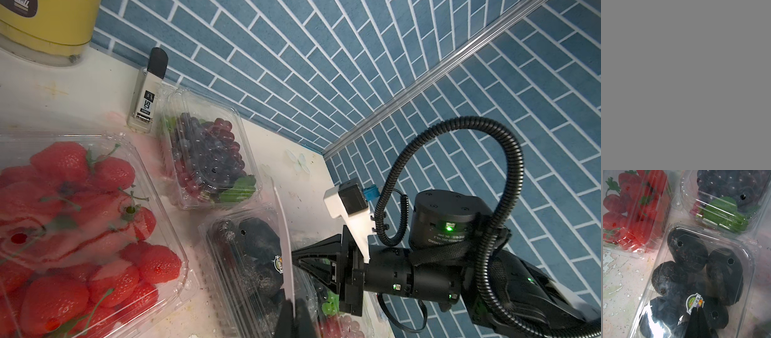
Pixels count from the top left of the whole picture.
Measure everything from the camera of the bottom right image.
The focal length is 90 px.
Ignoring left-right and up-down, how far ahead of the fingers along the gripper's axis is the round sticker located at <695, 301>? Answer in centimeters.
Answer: 2.4
